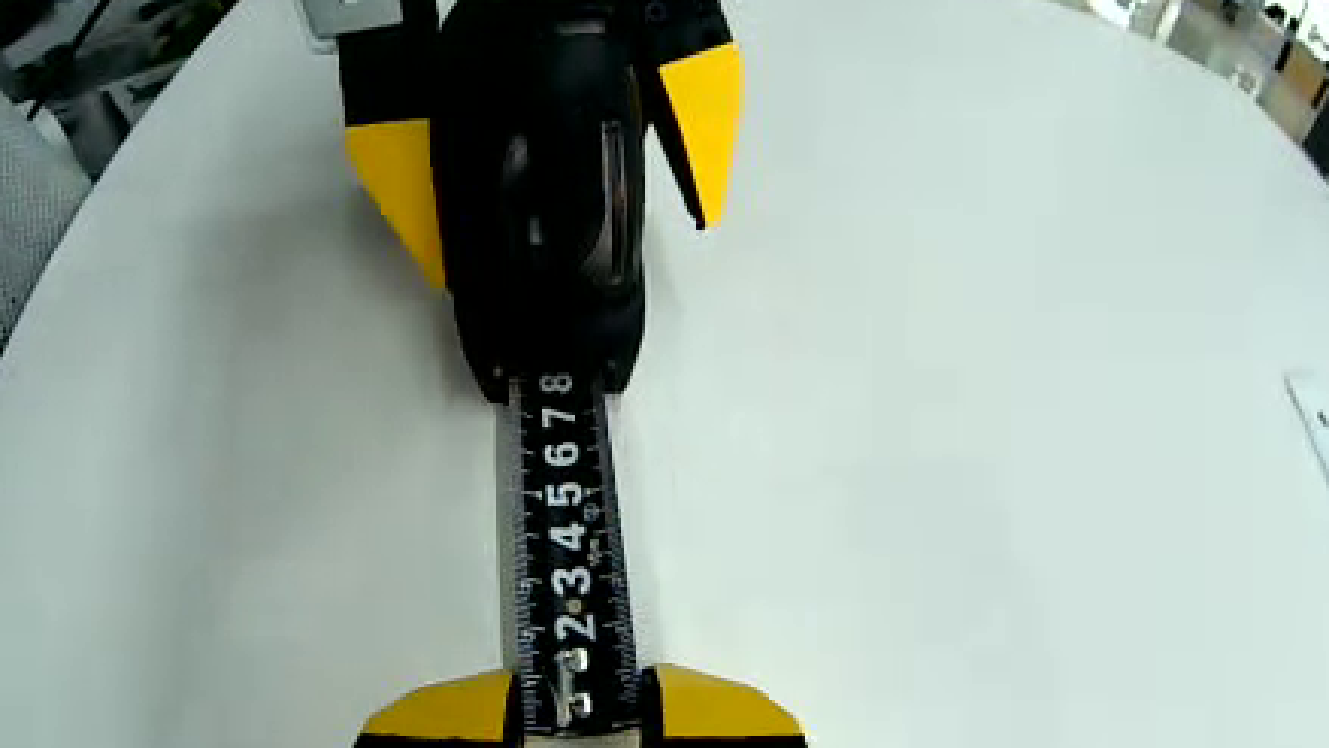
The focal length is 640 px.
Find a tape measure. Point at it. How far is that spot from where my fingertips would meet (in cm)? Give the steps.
Where the fingertips would meet: pixel (604, 649), depth ≈ 12.5 cm
Tape measure: pixel (570, 576), depth ≈ 12.7 cm
Forward = object depth - fingertip depth = 12.7 - 12.5 = 0.2 cm
Right of the fingertips ≈ -0.7 cm
Down from the fingertips ≈ -1.6 cm
Straight-line distance = √(forward² + right² + down²) = √(0.2² + (-0.7)² + (-1.6)²) = 1.8 cm
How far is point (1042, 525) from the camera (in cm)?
14.4
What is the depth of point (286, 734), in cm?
11.5
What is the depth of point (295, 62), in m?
0.30
